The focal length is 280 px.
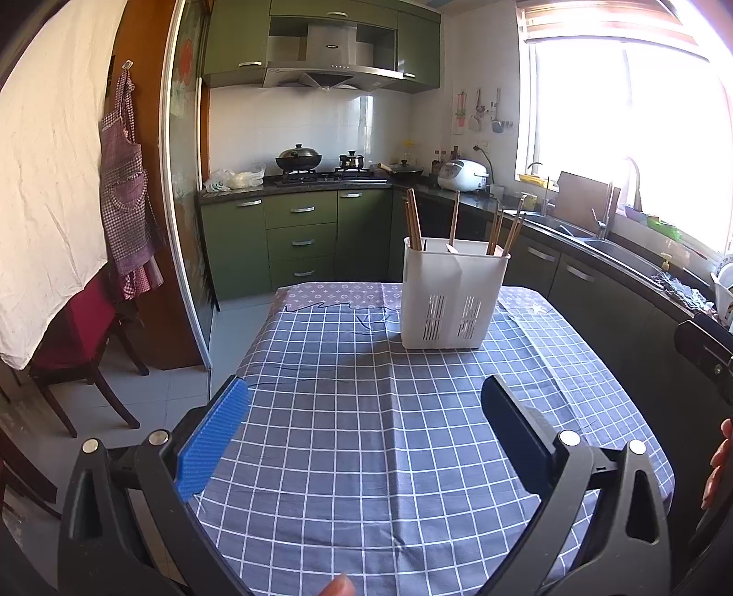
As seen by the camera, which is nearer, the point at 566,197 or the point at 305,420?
the point at 305,420

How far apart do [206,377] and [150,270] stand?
610 millimetres

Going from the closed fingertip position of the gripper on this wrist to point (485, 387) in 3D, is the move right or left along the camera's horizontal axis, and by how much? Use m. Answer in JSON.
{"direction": "right", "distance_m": 0.050}

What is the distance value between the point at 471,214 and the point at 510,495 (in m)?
1.220

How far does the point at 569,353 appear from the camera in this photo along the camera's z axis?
1.316 feet

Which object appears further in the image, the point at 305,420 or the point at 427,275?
the point at 427,275

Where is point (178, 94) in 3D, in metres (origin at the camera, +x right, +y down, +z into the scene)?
(-0.890, -0.989, 0.850)

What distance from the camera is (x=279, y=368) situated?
37.6 cm

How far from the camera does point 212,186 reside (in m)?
1.555

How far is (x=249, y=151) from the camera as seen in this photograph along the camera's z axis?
180.9 centimetres

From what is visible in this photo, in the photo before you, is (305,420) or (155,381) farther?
(155,381)

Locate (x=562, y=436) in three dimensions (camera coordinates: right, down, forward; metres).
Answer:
(0.060, 0.041, 0.061)

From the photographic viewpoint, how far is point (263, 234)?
166.2cm

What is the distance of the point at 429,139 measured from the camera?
2.023 m

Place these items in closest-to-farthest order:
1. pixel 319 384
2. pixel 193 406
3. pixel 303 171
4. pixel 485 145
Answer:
pixel 319 384, pixel 193 406, pixel 485 145, pixel 303 171

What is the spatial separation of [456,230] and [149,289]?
151.3 cm

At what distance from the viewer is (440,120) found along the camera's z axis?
188.2cm

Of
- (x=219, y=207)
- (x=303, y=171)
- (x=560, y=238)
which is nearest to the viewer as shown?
(x=560, y=238)

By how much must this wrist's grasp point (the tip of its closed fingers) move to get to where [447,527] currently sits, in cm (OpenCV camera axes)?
(7.6, 17.2, 5.6)

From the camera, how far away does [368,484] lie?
0.232 meters

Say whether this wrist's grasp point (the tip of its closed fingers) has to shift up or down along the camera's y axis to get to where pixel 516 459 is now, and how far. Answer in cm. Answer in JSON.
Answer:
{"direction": "down", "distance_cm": 1.7}

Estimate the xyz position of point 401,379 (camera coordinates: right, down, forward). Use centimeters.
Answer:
(5.0, 10.6, 36.5)

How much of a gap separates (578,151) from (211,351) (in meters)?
2.405

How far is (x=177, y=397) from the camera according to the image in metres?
1.104

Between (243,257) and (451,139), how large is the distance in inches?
69.22

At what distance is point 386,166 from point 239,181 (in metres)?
1.014

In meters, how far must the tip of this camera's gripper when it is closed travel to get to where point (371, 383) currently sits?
0.242
